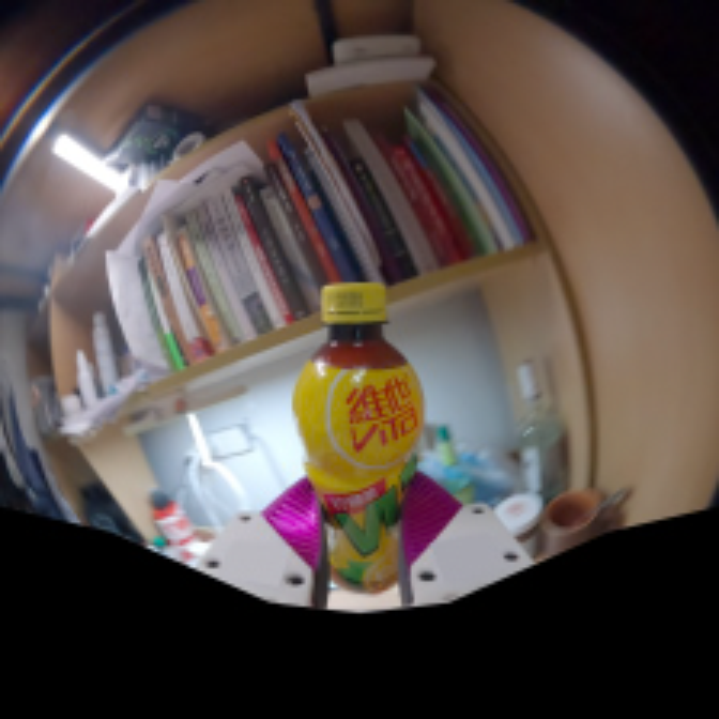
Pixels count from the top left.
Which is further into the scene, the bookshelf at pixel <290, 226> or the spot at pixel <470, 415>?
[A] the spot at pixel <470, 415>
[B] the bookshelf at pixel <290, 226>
[A] the spot at pixel <470, 415>
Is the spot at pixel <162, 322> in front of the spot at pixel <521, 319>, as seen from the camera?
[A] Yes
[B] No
[A] Yes
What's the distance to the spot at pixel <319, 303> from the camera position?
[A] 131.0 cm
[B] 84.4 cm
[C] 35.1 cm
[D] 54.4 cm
[C] 35.1 cm
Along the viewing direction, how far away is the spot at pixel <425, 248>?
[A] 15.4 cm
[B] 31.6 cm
[B] 31.6 cm
